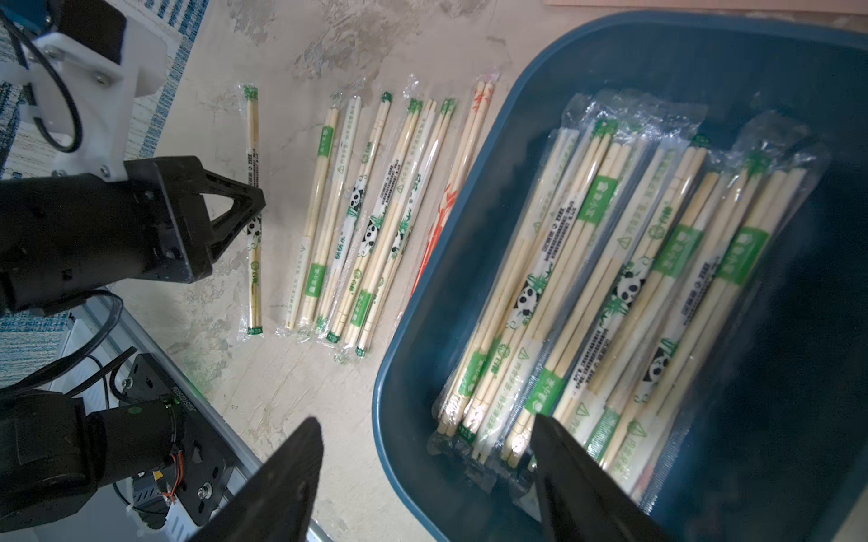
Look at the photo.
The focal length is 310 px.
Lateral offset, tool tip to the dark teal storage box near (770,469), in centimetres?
13.7cm right
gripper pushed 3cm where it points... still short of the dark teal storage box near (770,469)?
No
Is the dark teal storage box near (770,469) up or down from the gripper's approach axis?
Down
